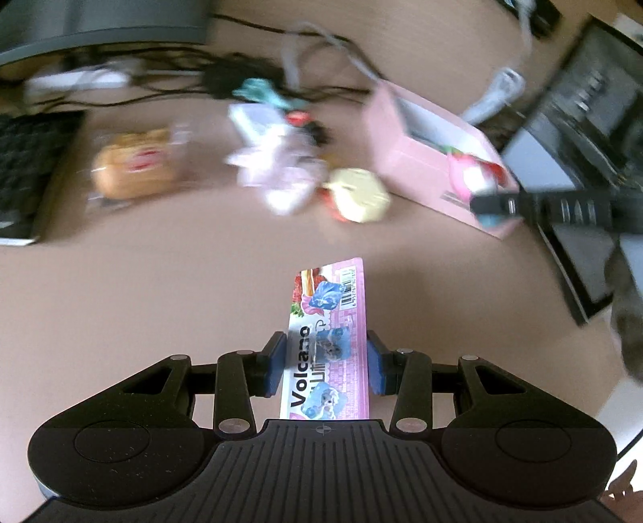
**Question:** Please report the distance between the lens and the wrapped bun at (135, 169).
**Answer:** The depth at the wrapped bun at (135, 169) is 17.4 cm.

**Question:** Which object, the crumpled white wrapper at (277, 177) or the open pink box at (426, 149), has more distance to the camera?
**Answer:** When the crumpled white wrapper at (277, 177) and the open pink box at (426, 149) are compared by camera distance, the farther is the open pink box.

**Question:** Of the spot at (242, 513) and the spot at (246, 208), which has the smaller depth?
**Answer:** Of the spot at (246, 208) and the spot at (242, 513), the one nearer the lens is the spot at (242, 513).

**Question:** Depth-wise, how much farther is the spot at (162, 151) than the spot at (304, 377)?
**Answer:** With the spot at (304, 377) set to zero depth, the spot at (162, 151) sits at 6.1 cm.

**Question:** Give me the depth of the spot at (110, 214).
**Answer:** Seen from the camera, the spot at (110, 214) lies at a depth of 17.8 cm.

